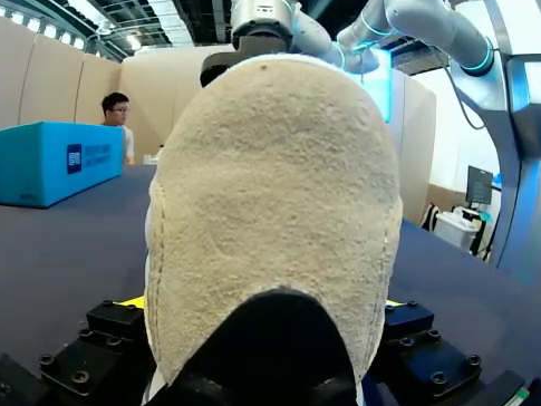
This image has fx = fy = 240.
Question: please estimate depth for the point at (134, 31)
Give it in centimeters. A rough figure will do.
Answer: 380

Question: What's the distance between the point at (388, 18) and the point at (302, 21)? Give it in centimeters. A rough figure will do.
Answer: 17

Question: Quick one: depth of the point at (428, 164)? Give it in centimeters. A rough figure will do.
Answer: 249

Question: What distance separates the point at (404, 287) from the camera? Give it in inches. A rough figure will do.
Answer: 7

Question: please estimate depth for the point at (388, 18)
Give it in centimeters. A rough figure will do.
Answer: 30

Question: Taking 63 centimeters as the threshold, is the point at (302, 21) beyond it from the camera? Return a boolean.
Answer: False

